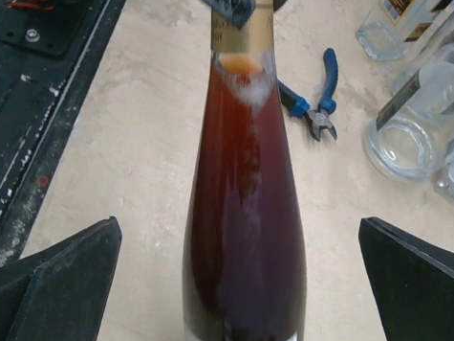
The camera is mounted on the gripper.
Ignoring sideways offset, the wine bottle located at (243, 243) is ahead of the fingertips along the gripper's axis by 0.8 inches.
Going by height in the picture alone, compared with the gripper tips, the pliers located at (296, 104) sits higher.
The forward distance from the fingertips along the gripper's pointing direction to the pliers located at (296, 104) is 11.0 inches.
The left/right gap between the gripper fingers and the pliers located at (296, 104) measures 2.5 inches to the right.
